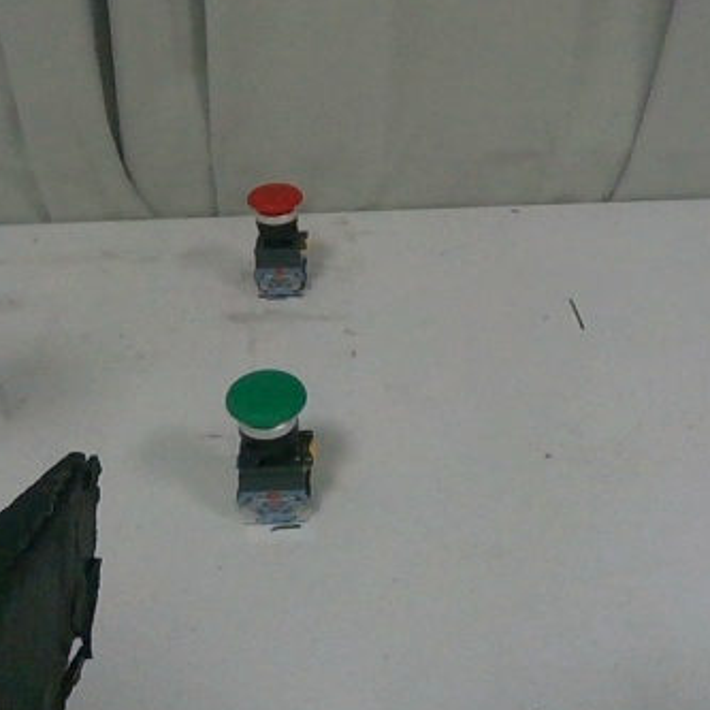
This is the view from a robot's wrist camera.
| the green button @ (267, 399) left/right of gripper | left |
| the green button @ (267, 399) depth from viewpoint | 0.40 m |
